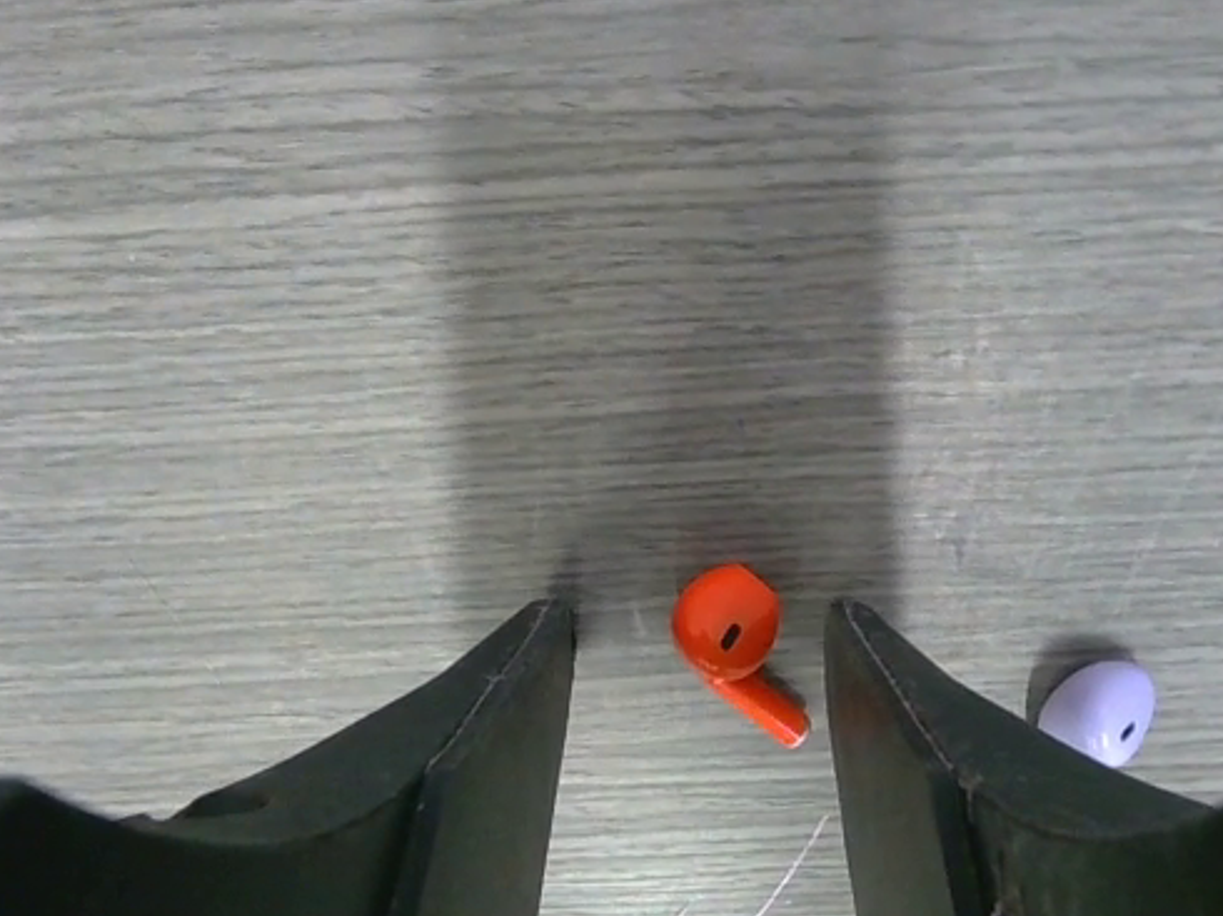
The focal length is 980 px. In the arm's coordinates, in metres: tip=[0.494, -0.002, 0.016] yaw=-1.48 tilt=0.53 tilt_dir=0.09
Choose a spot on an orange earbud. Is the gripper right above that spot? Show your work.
Orange earbud: at (727, 612)
Where the gripper would land: (696, 617)
Offset right in the picture: about 0.005 m
Offset up in the picture: about 0.004 m
Picture right, in the arm's axes = (cos(yaw), sin(yaw)) = (cos(-1.48), sin(-1.48)) = (0.091, -0.996)
Picture up, in the arm's axes = (-sin(yaw), cos(yaw)) = (0.996, 0.091)
Move = offset right * picture right + offset up * picture up = 0.005 * (0.091, -0.996) + 0.004 * (0.996, 0.091) = (0.004, -0.005) m
Target = tip + move = (0.494, -0.002) + (0.004, -0.005) = (0.498, -0.007) m
Length of the move = sqrt(0.004^2 + (-0.005)^2) = 0.006 m
Lined up (within 0.02 m)? 0.006 < 0.02, so yes
